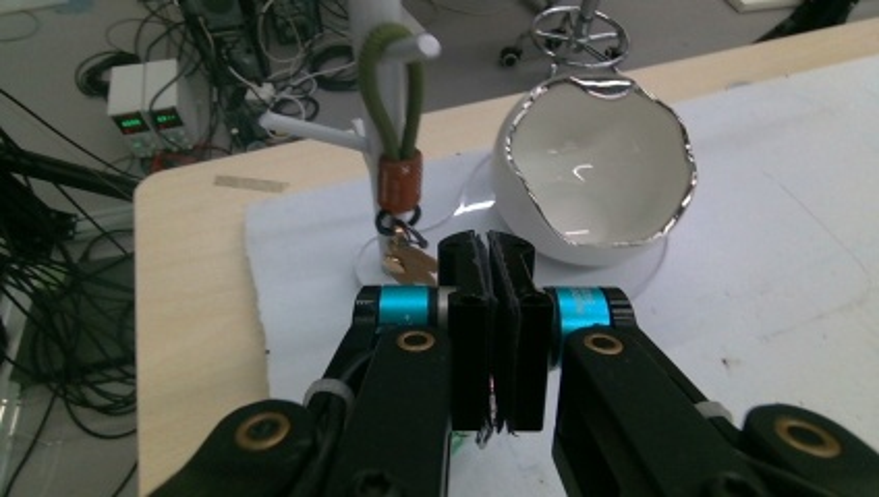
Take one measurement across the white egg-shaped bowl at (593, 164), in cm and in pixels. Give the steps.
Physical size ≈ 12.7 cm
Edge pixels: (513, 112), (670, 227)
Size in pixels = √((670 - 513)² + (227 - 112)²) = 195 px
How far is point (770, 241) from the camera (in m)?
0.378
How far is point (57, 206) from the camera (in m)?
1.099
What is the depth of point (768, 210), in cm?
39.6
